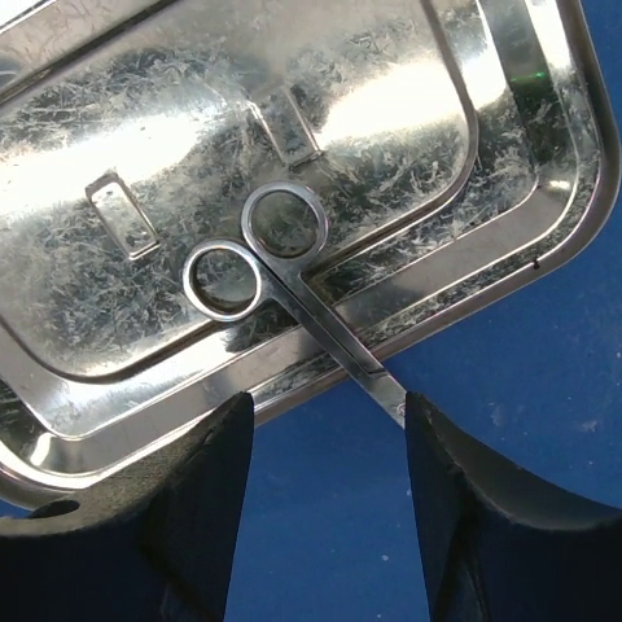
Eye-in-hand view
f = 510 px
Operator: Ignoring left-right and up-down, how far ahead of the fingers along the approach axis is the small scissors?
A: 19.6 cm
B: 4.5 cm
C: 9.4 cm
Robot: B
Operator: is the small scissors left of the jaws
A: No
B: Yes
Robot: B
